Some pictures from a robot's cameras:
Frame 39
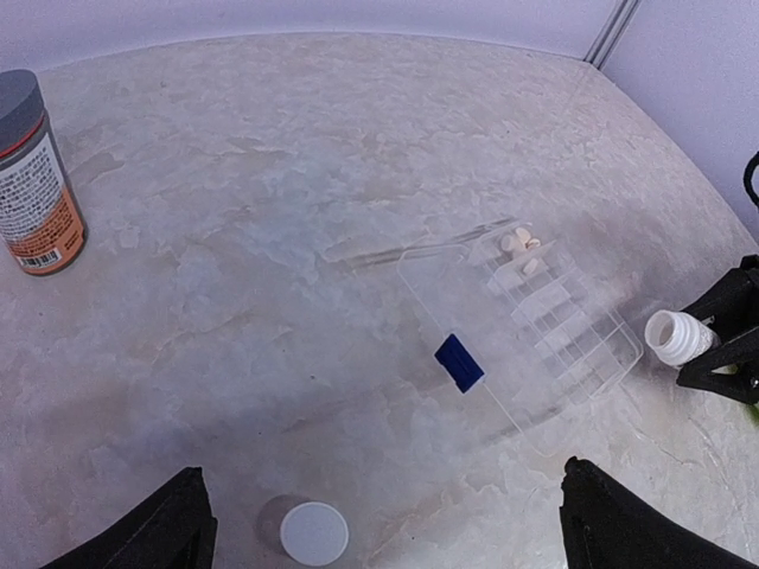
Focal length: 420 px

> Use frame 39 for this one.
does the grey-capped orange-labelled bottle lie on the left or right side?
left
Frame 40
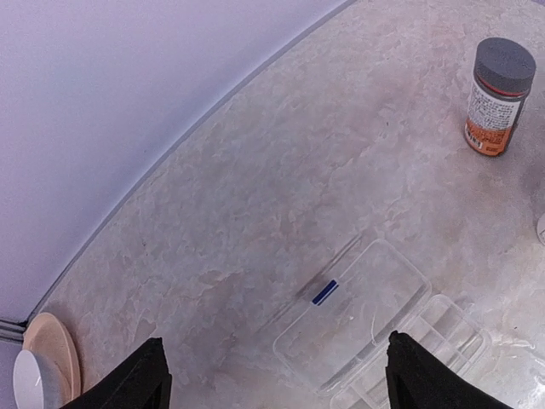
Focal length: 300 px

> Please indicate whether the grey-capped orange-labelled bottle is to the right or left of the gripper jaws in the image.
right
